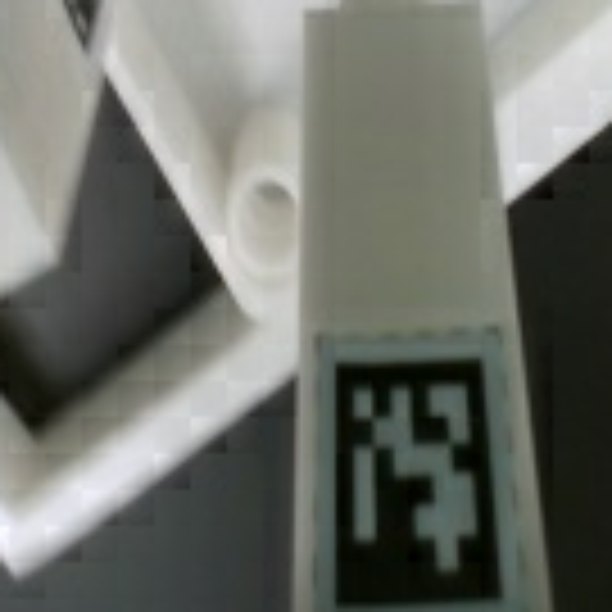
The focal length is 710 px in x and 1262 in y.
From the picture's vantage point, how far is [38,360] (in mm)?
369

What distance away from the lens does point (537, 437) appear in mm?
376

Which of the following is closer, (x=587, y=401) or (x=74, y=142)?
(x=74, y=142)

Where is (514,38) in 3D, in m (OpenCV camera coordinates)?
(0.079, -0.057, 0.267)

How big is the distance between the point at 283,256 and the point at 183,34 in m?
0.062

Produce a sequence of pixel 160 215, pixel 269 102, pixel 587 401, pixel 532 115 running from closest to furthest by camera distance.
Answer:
pixel 532 115, pixel 269 102, pixel 160 215, pixel 587 401

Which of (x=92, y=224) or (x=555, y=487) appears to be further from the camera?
(x=555, y=487)

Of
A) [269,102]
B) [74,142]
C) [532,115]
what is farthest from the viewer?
[269,102]

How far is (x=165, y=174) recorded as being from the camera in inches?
12.63

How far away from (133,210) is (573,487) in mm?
249

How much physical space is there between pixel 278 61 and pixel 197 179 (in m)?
0.042

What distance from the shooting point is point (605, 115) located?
263mm

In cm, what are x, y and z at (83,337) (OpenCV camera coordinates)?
(-10.7, 0.9, 36.1)

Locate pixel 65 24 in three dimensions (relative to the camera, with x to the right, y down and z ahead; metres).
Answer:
(-0.061, -0.040, 0.192)

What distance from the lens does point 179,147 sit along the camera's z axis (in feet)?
0.956

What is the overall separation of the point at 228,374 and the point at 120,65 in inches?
3.55

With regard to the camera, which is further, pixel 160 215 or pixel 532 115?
pixel 160 215

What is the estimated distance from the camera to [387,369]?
0.298 ft

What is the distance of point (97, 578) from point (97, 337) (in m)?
0.115

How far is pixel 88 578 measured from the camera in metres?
0.439

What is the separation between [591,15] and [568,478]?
0.597 ft

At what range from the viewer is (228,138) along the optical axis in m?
0.306

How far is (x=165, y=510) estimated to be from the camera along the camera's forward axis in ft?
1.349
